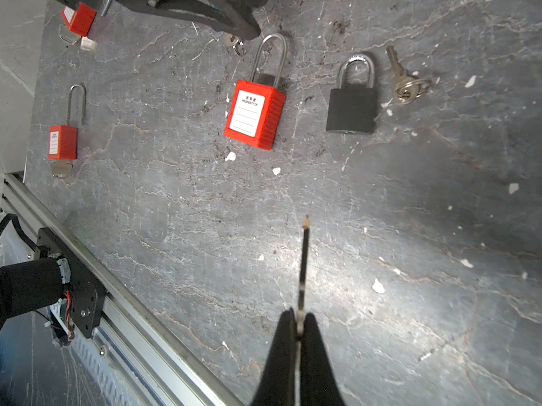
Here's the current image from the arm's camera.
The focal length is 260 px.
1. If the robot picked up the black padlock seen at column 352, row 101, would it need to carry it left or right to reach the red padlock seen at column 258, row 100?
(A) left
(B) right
(A) left
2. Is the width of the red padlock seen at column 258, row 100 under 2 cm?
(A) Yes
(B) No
(B) No
